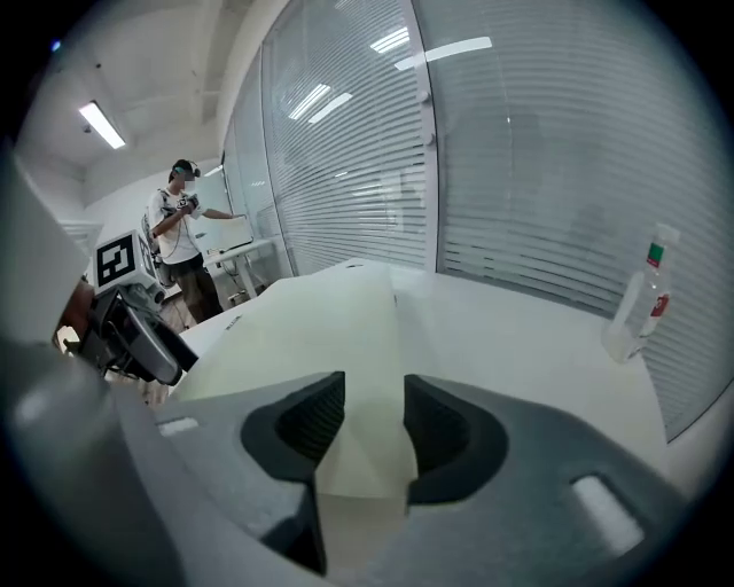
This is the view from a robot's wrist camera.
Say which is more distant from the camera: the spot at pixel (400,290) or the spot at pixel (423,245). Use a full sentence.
Looking at the spot at pixel (400,290) and the spot at pixel (423,245), the one further back is the spot at pixel (423,245).

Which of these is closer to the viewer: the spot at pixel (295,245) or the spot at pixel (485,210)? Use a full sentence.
Between the spot at pixel (485,210) and the spot at pixel (295,245), the nearer to the camera turns out to be the spot at pixel (485,210).

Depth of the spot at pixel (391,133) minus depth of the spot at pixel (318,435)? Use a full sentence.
Taking the spot at pixel (318,435) as the reference, the spot at pixel (391,133) is farther away by 0.319 metres.

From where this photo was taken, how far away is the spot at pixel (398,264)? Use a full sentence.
The spot at pixel (398,264) is at a depth of 0.583 metres.

